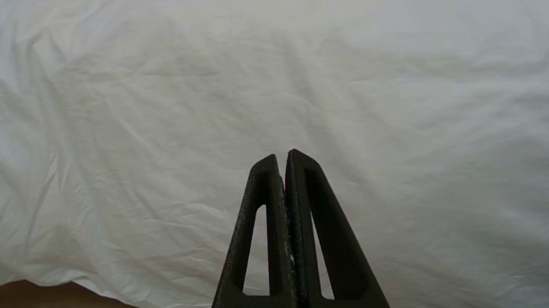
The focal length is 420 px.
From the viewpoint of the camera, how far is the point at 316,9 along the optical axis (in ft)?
1.664

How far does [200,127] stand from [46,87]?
201 millimetres

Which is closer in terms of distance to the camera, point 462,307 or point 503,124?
point 503,124

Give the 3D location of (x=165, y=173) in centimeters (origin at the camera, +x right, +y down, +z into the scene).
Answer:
(-13.8, 2.4, 52.7)

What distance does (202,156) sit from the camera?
0.518 meters

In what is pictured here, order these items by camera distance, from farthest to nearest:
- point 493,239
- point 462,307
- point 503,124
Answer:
1. point 462,307
2. point 493,239
3. point 503,124

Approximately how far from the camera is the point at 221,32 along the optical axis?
0.505 meters

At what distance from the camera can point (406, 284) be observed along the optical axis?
539 millimetres

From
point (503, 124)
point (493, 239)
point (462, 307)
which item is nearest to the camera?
point (503, 124)

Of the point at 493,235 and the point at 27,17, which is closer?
the point at 493,235

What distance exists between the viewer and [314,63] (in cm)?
49.1

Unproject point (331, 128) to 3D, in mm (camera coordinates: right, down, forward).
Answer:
(65, -28, 491)

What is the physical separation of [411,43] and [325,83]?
0.102m

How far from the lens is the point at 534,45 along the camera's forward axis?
46.6 cm

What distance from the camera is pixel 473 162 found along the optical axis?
474 mm

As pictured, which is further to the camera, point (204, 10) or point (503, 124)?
point (204, 10)

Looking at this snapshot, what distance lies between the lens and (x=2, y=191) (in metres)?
0.535

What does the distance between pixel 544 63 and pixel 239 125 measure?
0.328 meters

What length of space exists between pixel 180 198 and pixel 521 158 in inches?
15.44

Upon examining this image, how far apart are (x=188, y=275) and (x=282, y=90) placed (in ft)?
0.956

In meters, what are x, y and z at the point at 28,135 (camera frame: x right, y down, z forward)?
(-0.314, -0.024, 0.522)

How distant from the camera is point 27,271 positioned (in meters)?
0.605

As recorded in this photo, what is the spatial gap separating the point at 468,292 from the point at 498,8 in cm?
33.6
